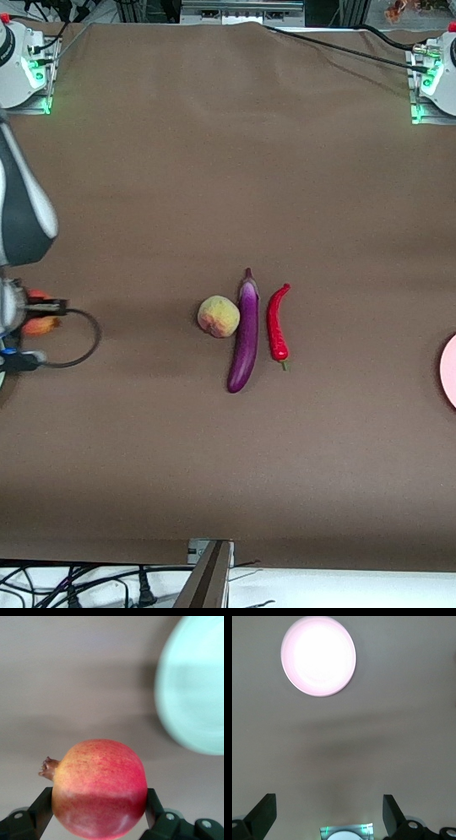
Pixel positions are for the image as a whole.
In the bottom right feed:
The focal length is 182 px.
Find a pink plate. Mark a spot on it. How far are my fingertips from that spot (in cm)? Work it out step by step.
Where the fingertips would meet: pixel (330, 798), depth ≈ 16.4 cm
Pink plate: pixel (317, 655), depth ≈ 48.6 cm
Forward = object depth - fingertip depth = 48.6 - 16.4 = 32.2 cm
Right of the fingertips ≈ -5.3 cm
Down from the fingertips ≈ -26.4 cm
Distance = sqrt(forward^2 + right^2 + down^2) = sqrt(32.2^2 + (-5.3)^2 + (-26.4)^2) = 42.0 cm
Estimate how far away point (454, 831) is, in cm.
9.5
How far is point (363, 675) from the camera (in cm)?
50.8
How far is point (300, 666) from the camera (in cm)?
49.5
